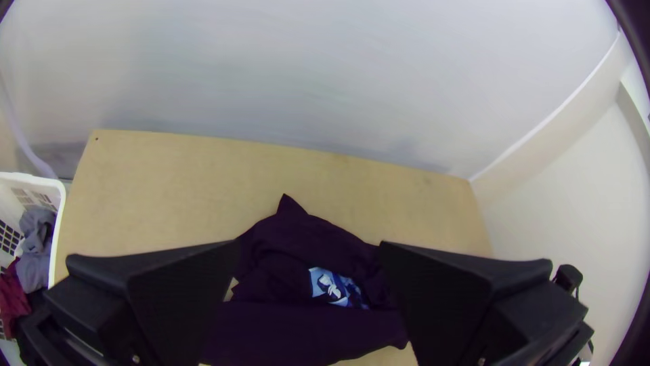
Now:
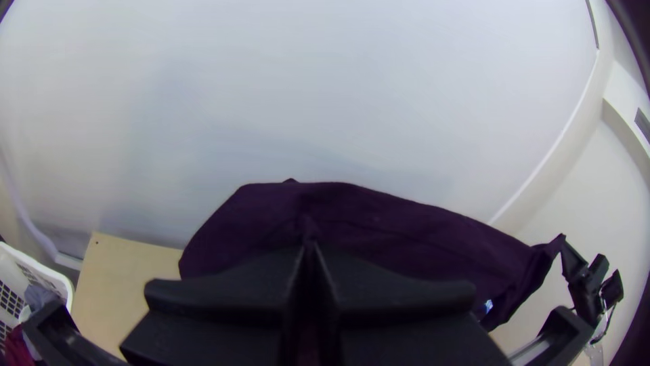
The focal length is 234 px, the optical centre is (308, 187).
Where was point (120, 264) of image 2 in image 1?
[119, 155]
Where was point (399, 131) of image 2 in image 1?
[420, 23]
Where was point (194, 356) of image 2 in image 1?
on the gripper
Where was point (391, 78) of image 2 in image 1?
out of view
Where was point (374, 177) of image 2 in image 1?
[392, 67]
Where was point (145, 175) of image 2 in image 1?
[154, 56]
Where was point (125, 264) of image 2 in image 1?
[125, 154]
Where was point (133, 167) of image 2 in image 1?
[142, 48]
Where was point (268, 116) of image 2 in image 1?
out of view
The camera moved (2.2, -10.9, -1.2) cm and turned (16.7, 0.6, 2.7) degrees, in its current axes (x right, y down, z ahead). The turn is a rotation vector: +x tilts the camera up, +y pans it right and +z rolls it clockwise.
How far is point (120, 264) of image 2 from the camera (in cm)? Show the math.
Match in image 1: (119, 155)
Lens distortion: too large to triangulate
Depth by eye ~ 36.0 cm
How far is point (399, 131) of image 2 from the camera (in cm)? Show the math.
Match in image 1: (420, 23)
Lens distortion: too large to triangulate
Depth by eye ~ 42.8 cm
